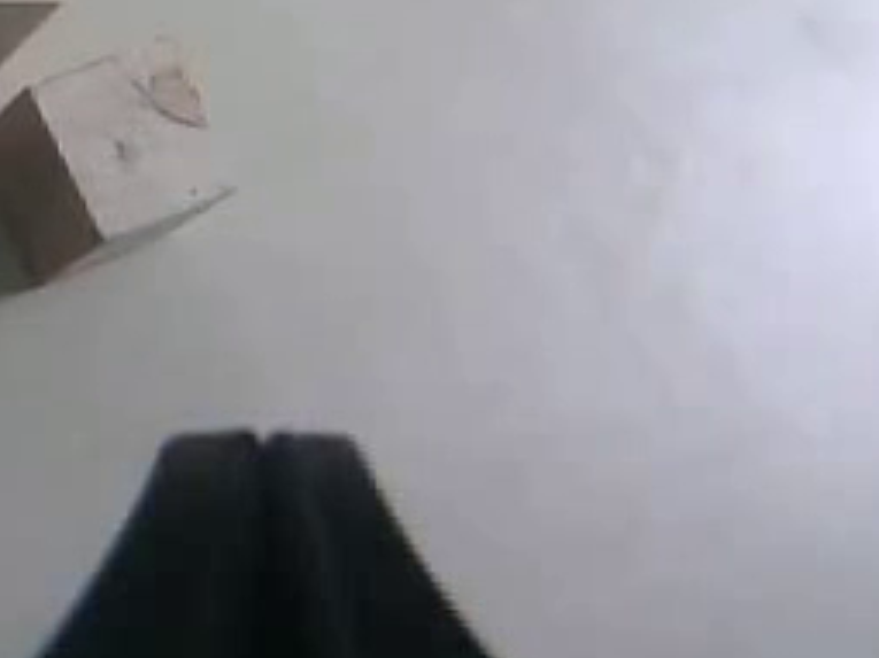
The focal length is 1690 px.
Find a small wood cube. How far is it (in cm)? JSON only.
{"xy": [94, 167], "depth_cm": 37.3}
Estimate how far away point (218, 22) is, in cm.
45.2
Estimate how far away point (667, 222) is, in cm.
50.4
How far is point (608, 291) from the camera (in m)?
0.48
